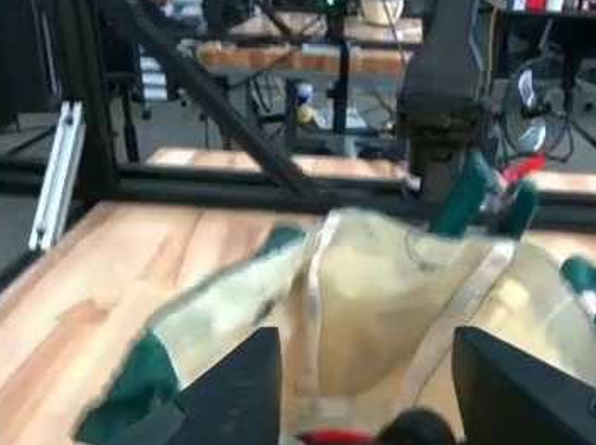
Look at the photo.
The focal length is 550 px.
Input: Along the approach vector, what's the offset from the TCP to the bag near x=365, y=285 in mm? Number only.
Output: 136
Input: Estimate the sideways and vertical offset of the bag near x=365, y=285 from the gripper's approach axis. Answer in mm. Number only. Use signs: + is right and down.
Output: 7, 42
